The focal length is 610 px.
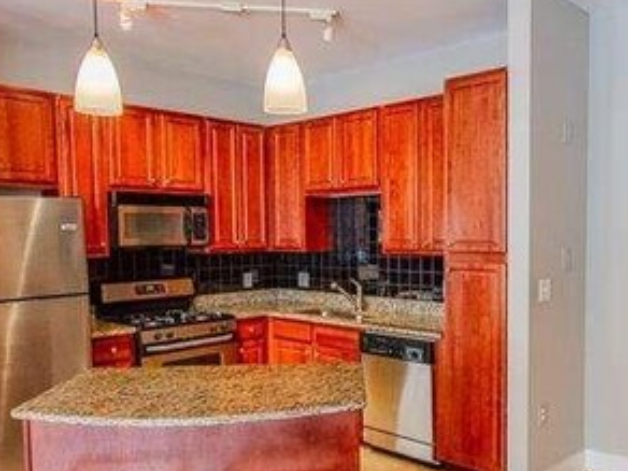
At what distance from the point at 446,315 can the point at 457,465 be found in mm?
920

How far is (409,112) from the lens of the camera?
4.11 metres

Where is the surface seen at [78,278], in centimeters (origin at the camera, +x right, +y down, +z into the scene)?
(-133, 26, 373)

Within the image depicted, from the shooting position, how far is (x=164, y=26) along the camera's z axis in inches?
156

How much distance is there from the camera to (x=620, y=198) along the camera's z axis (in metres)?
3.38

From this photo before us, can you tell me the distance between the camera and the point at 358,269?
489cm

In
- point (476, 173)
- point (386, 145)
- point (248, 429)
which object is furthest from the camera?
point (386, 145)

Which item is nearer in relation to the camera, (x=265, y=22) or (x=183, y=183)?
(x=265, y=22)

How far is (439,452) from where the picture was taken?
3656 millimetres

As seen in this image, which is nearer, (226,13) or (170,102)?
(226,13)

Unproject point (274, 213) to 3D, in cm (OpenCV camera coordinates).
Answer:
(-30, -16, 518)

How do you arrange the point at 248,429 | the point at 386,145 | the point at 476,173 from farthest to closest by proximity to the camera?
the point at 386,145 > the point at 476,173 > the point at 248,429

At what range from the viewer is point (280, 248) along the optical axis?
203 inches

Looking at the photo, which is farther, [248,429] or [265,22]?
[265,22]

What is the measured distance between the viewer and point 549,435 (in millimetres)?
3240

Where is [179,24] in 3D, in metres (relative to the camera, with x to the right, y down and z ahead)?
(-0.78, -1.25, 3.90)

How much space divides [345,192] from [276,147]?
0.80m

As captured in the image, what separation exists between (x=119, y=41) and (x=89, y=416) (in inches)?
116

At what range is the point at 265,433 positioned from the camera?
7.27 feet

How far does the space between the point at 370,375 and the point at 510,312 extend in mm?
1223

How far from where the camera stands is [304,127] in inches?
194

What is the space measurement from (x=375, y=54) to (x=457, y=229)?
5.27 ft

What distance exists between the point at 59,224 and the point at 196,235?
1211 millimetres
